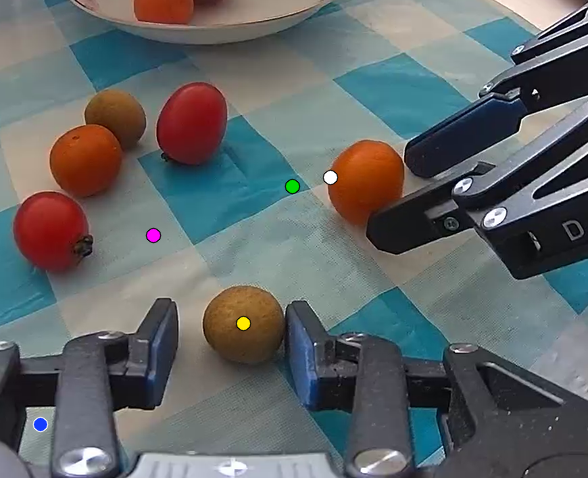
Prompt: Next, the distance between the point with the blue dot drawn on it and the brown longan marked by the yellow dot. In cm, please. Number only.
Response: 7.3

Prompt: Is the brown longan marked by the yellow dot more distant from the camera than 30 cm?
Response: nope

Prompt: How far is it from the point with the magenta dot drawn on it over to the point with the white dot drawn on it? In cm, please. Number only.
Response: 7.1

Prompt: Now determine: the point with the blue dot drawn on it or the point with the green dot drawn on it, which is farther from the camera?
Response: point with the green dot drawn on it

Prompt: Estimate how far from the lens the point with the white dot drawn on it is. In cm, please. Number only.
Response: 19.1

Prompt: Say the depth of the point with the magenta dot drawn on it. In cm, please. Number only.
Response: 18.7

